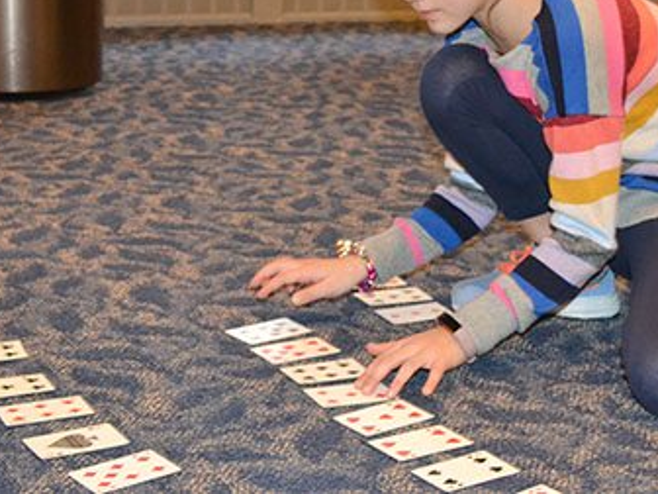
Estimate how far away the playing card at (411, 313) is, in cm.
164.6
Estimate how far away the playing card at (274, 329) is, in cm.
156.1
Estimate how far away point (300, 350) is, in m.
1.507
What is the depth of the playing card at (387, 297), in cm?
170.0
